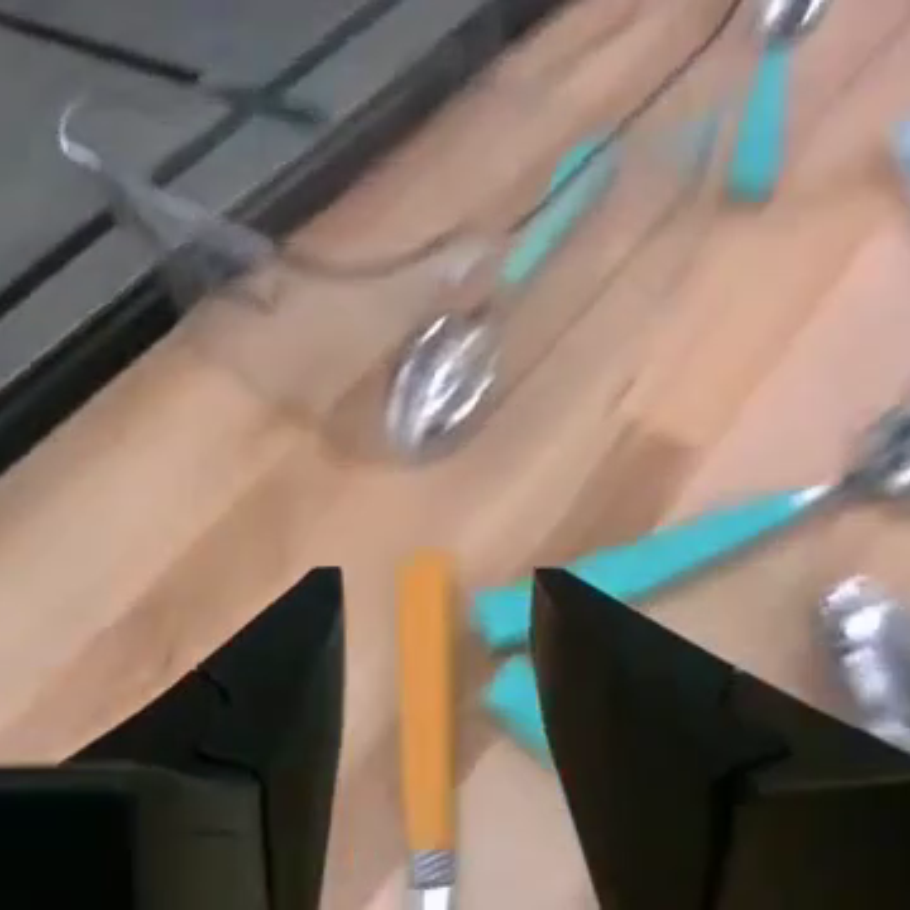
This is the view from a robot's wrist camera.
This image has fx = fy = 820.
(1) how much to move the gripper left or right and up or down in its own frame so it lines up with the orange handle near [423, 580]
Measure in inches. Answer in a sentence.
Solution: It's 0.4 in right and 3.0 in down in the gripper's frame.
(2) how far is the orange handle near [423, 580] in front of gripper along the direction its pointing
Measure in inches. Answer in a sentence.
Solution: Measured along the approach axis, the fingertips are short of the orange handle near [423, 580] by 6.0 in.
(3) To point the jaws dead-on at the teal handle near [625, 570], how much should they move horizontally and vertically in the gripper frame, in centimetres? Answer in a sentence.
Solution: It's 7.5 cm right and 6.8 cm down in the gripper's frame.
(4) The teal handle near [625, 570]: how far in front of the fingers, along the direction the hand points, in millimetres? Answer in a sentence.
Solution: The forward offset of the teal handle near [625, 570] from the gripper's fingertips along the gripper's pointing direction is 142 mm.
